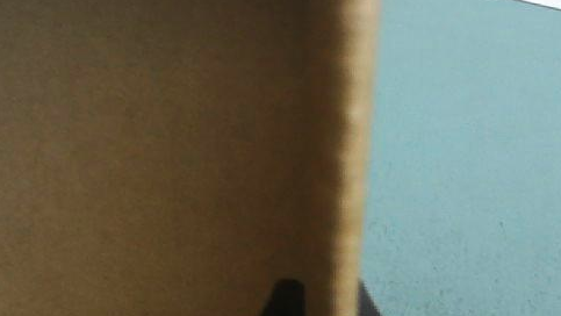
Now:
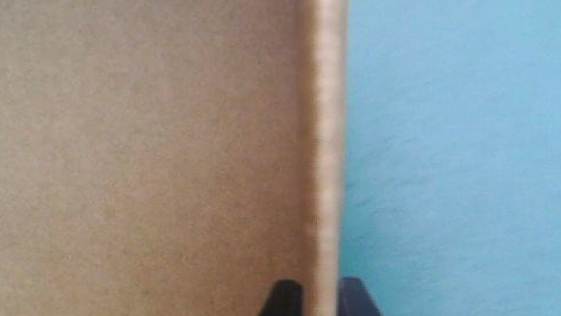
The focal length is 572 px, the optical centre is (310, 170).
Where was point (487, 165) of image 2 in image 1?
out of view
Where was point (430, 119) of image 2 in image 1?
out of view
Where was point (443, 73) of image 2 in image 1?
out of view
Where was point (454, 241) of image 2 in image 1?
out of view
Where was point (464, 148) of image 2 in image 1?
out of view
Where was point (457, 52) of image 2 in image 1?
out of view
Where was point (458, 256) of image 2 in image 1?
out of view
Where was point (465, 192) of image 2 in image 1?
out of view
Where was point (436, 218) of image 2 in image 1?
out of view
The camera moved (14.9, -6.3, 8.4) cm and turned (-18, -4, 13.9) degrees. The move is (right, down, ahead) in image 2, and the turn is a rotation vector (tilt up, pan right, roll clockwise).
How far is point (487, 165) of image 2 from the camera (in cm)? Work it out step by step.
Match in image 1: out of view, so can't triangulate
Depth ≈ 29.8 cm
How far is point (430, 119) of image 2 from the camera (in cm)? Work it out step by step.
Match in image 1: out of view, so can't triangulate
Depth ≈ 30.0 cm
